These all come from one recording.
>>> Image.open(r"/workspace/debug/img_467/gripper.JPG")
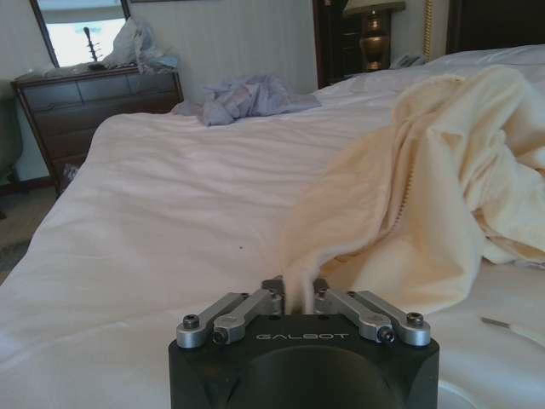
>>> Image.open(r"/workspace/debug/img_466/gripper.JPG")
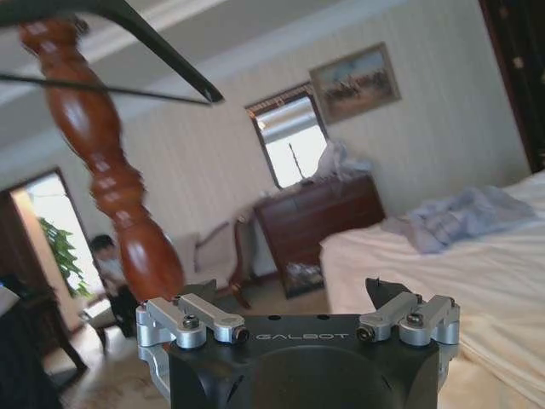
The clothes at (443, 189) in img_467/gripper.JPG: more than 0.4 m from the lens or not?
no
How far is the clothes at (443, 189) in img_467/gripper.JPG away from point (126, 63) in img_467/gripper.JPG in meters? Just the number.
2.98
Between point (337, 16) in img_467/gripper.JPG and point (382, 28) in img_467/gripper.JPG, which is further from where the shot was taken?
point (337, 16) in img_467/gripper.JPG
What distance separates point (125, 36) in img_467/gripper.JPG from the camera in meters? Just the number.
2.60
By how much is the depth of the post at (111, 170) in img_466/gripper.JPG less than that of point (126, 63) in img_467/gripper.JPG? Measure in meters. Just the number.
2.17
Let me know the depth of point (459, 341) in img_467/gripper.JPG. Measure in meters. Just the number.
0.17
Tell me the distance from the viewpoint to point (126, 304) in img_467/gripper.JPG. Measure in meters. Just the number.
0.22
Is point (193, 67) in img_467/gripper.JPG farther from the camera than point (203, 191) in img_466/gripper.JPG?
no
